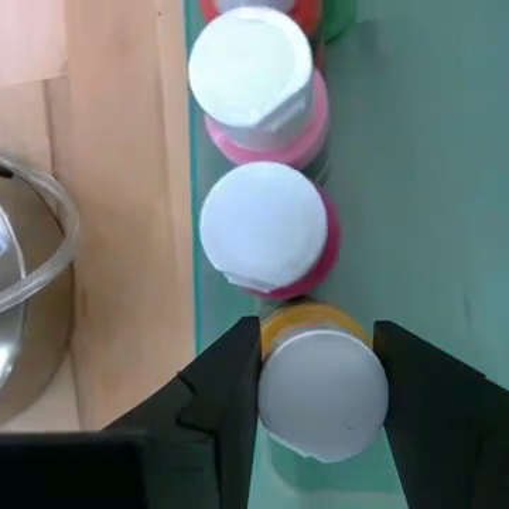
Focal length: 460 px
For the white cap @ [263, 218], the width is 3cm.
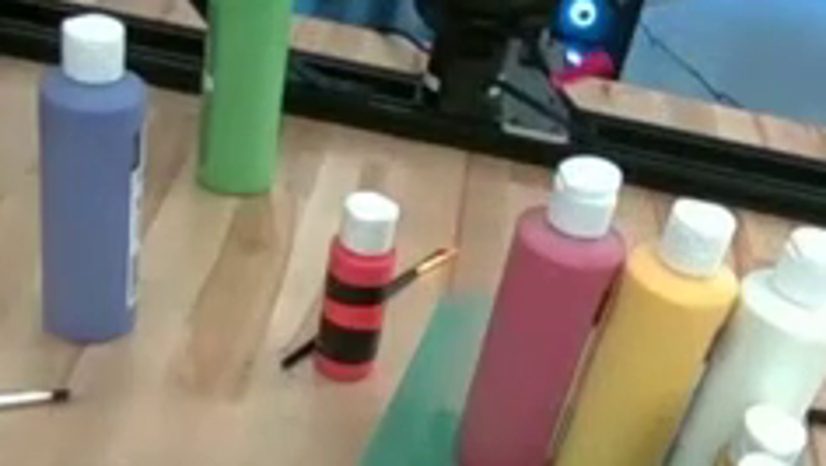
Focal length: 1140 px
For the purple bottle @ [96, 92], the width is 5cm.
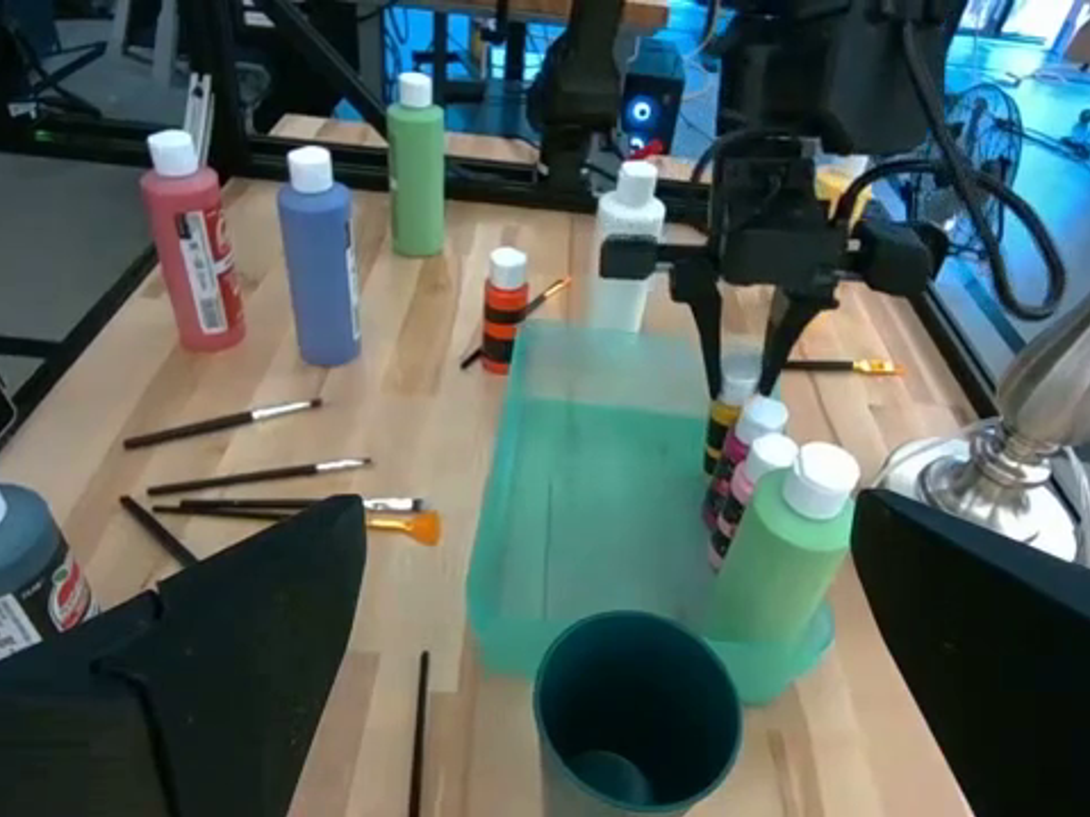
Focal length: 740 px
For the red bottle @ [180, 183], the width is 5cm.
